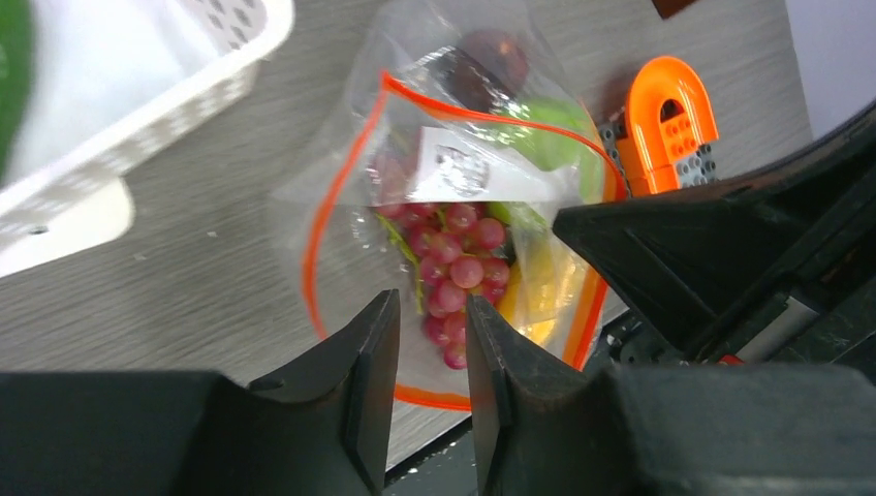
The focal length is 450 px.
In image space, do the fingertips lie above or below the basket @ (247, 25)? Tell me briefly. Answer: In the image, the fingertips are below the basket @ (247, 25).
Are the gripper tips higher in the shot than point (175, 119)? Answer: No.
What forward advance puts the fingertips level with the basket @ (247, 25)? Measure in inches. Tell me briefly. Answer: To be level with the basket @ (247, 25), the gripper must still advance 4.5 in.
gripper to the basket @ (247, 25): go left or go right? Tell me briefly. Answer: The basket @ (247, 25) is positioned to the gripper's left.
